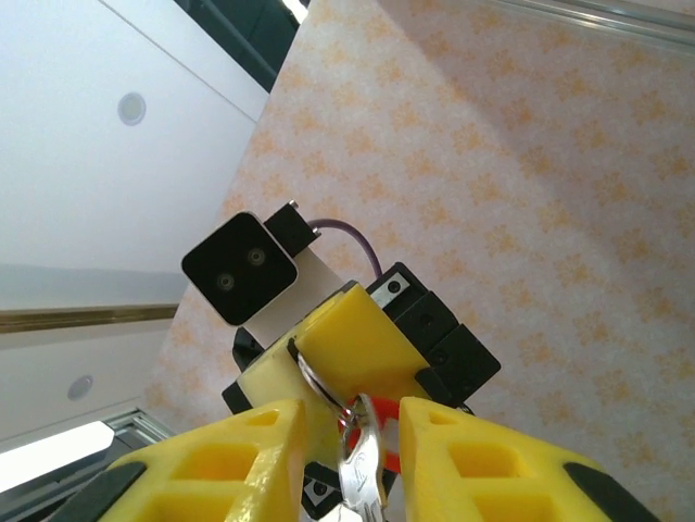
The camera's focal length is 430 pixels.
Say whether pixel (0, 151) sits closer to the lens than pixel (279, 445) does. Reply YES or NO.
NO

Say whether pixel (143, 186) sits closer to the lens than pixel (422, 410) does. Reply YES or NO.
NO

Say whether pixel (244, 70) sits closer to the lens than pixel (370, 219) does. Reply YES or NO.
NO

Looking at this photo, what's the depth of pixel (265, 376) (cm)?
12.3

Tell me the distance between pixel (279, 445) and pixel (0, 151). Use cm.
189.4

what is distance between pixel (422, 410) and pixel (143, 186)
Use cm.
228.9

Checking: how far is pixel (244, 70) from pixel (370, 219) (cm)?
200.2

